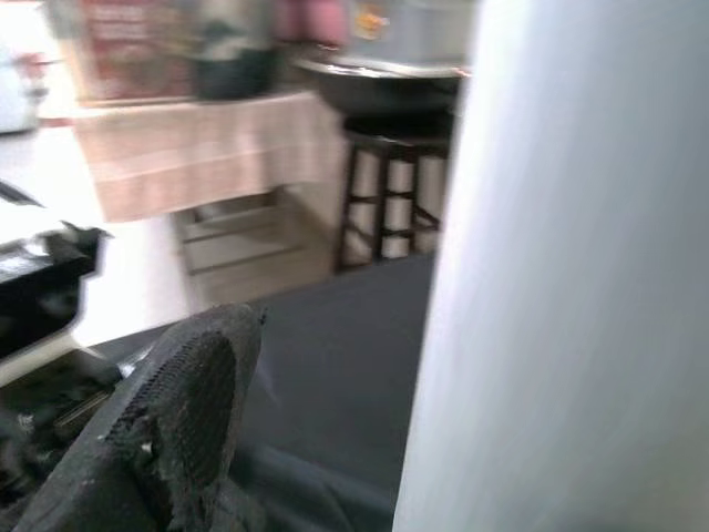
What's the 3D distance the spot at pixel (300, 162) to the spot at pixel (207, 349)? Report lengths in millimetres. Digits only.
Answer: 1049
What's the 3D distance the spot at pixel (675, 405) to the spot at pixel (165, 102)? Report lengths in millimetres. Digits only.
Answer: 1025
What's the 3D distance the spot at pixel (389, 64) to the spot at pixel (94, 62)? Report lengths in millimetres. Digits only.
Answer: 557
Give the depth of the spot at pixel (165, 102) relative to the camera. Report lengths in millimetres. Digits only.
Answer: 910
